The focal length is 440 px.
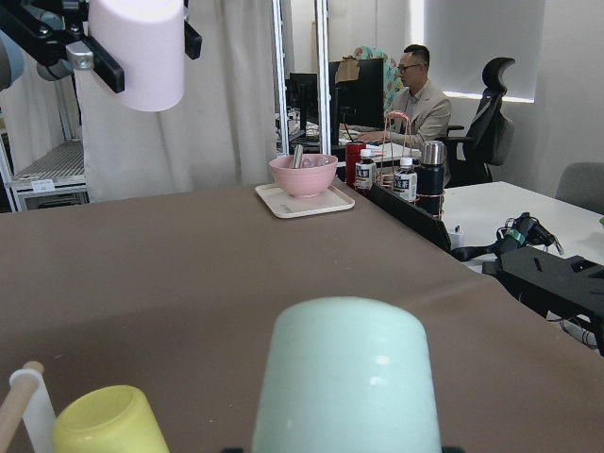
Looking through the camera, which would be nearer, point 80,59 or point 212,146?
point 80,59

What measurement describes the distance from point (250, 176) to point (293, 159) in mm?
736

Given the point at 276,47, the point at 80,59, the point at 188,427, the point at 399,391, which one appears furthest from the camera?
the point at 276,47

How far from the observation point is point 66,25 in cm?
35.5

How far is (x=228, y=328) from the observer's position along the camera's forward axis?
0.647 meters

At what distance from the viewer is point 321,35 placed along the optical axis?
1.320 metres

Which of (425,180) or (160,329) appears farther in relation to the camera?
(425,180)

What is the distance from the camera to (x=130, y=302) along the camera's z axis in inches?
28.94

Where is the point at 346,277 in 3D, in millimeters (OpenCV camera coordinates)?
(78, 94, 778)

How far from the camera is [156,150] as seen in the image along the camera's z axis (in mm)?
1878

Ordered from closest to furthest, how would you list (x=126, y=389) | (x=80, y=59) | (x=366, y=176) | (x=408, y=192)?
(x=126, y=389) → (x=80, y=59) → (x=408, y=192) → (x=366, y=176)

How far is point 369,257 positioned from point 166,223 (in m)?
0.543

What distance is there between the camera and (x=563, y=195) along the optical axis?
1.432 meters

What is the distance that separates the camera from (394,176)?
116.3cm

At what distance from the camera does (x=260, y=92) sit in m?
1.891

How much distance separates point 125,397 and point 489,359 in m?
0.441

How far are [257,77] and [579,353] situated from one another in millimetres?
1633

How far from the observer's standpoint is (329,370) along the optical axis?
4.99 inches

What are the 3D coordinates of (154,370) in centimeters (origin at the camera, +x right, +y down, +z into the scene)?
(-19.3, 18.8, 56.4)

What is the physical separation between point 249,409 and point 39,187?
5.695 feet

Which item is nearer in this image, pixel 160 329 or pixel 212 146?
pixel 160 329

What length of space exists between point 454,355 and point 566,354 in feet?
0.455

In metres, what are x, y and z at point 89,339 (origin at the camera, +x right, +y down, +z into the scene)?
(-0.314, 0.167, 0.639)
